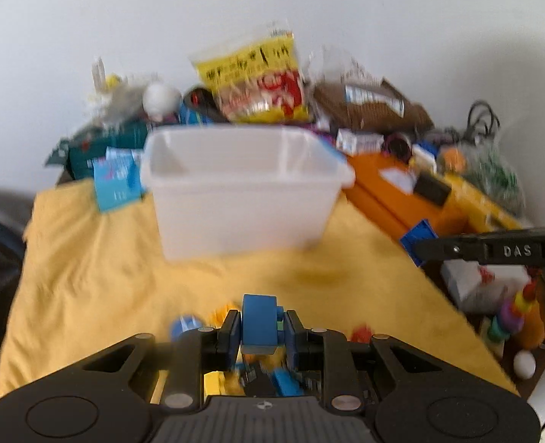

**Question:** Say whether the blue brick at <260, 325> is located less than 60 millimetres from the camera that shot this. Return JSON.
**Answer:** {"result": false}

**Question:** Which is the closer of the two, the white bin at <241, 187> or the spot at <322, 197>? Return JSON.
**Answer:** {"result": "white bin at <241, 187>"}

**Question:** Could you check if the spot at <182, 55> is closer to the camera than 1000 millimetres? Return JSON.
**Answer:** {"result": true}

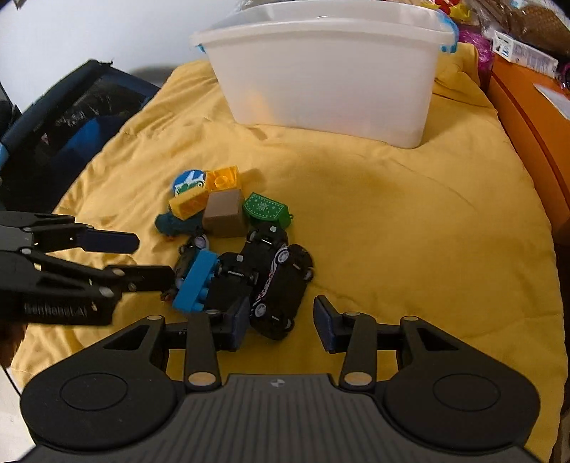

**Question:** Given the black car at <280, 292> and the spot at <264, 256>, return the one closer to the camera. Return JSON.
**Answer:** {"result": "black car at <280, 292>"}

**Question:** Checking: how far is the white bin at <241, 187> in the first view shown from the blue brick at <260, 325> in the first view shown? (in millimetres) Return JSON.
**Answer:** {"result_mm": 224}

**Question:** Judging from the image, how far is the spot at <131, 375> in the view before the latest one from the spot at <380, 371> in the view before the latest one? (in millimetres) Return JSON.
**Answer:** {"result_mm": 75}

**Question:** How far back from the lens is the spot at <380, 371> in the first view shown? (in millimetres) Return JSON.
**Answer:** {"result_mm": 77}

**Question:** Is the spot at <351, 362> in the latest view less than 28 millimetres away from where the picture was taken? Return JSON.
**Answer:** {"result": false}

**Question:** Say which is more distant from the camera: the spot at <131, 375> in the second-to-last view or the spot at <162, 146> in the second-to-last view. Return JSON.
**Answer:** {"result": "spot at <162, 146> in the second-to-last view"}

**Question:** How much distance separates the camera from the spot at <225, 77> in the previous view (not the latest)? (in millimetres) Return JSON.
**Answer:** {"result_mm": 658}

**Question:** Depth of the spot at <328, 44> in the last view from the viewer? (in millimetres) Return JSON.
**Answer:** {"result_mm": 185}

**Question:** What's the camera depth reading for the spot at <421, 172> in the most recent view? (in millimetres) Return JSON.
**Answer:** {"result_mm": 228}

